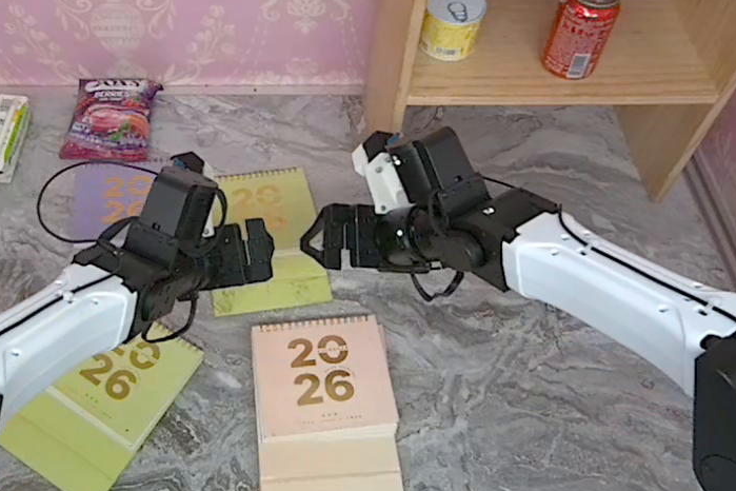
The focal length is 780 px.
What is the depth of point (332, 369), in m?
0.893
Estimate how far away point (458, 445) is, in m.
0.882
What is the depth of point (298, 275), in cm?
102.1
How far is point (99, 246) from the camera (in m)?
0.684
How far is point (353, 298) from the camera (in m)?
1.000
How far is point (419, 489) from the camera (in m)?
0.851
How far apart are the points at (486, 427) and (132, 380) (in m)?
0.413
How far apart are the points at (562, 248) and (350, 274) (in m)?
0.446
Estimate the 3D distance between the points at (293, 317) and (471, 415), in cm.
23.9
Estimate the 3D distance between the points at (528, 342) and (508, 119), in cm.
37.4
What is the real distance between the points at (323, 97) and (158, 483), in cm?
62.6
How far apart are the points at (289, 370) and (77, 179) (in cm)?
42.5
